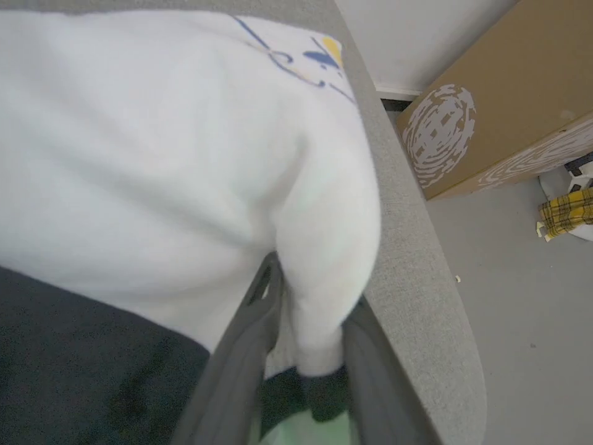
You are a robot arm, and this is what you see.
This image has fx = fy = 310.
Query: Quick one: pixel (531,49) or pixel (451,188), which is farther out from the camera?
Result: pixel (451,188)
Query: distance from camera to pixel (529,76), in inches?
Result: 20.1
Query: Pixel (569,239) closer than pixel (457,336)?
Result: no
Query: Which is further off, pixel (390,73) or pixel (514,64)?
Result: pixel (390,73)
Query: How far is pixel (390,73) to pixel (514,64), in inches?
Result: 10.5
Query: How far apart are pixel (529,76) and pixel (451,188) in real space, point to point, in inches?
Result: 10.1
